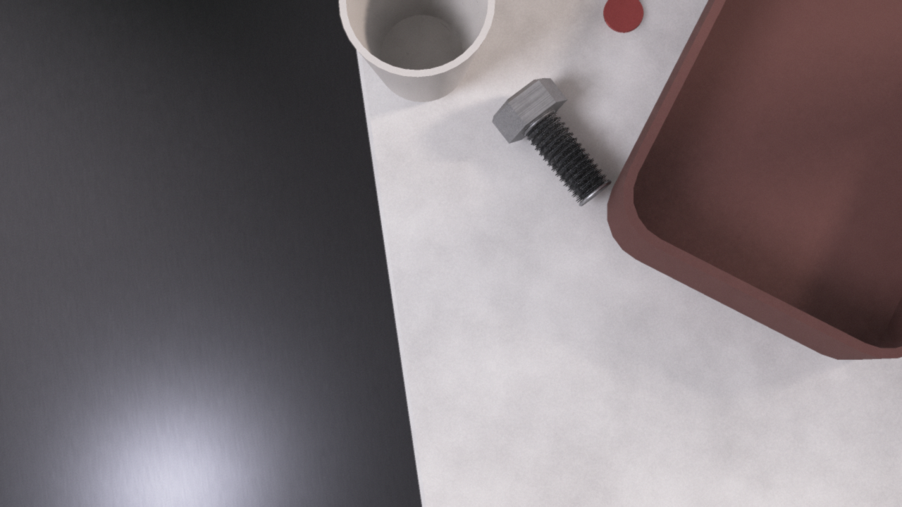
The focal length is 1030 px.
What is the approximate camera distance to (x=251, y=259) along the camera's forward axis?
1.34 metres

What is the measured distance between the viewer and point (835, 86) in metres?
0.51

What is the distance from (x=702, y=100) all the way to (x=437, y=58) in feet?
0.44

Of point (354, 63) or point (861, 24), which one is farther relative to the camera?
point (354, 63)

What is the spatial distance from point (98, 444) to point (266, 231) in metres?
0.34

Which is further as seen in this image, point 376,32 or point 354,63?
point 354,63

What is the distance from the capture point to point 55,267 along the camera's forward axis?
1337 mm

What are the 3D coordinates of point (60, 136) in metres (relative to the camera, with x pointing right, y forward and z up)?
(-0.513, 1.357, 0.154)

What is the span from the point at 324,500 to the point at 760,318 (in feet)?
2.99

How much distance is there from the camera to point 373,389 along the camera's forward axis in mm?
1318

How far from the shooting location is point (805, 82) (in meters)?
0.51

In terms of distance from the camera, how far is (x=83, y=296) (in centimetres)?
133.2

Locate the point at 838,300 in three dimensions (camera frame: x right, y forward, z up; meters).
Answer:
(0.188, 0.501, -0.023)

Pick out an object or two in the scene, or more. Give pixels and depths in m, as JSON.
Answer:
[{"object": "coin", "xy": [623, 15], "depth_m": 0.520}, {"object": "cup", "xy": [418, 41], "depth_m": 0.517}]

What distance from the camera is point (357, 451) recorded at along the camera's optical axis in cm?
130.9

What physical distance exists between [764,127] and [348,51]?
0.93 m

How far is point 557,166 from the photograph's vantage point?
49.4cm
